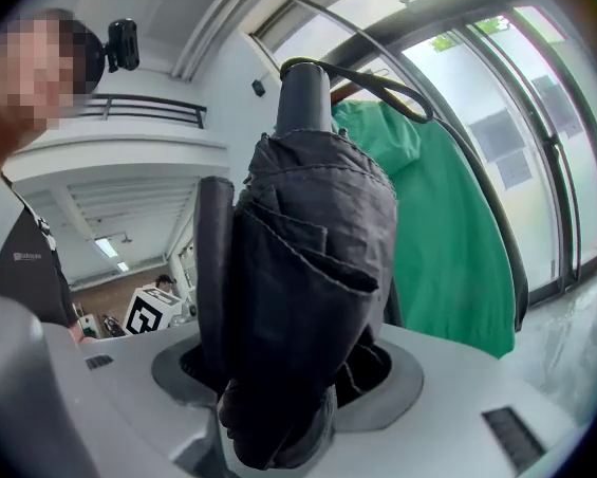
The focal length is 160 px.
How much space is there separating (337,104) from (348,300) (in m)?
0.384

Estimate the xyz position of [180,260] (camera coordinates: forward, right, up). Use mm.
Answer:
(3651, -3204, -598)

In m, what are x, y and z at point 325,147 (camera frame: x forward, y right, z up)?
(0.067, 0.013, 0.042)

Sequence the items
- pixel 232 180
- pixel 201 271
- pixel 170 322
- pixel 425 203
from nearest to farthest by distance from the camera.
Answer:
1. pixel 201 271
2. pixel 170 322
3. pixel 425 203
4. pixel 232 180

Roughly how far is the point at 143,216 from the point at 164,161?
1795 millimetres

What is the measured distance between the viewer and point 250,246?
6.4 cm

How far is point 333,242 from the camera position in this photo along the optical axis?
63mm

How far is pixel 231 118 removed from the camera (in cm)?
161.4

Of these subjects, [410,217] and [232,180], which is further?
[232,180]

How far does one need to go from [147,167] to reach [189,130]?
0.690 metres

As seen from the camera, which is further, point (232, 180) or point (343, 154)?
point (232, 180)

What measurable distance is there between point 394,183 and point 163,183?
2.654 metres

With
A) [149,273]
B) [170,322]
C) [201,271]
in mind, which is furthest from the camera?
[149,273]

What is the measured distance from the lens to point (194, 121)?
1.776m

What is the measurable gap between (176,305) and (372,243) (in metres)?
0.259

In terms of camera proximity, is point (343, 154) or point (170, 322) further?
point (170, 322)

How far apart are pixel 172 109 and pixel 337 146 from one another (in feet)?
9.750

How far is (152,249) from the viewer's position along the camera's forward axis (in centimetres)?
354.5

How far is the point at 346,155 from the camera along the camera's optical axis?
67 millimetres

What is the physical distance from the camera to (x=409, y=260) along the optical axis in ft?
0.857

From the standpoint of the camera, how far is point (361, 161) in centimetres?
6.8

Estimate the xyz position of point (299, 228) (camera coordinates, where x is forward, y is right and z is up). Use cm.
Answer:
(6.2, 0.0, 0.4)

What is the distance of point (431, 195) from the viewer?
0.778ft
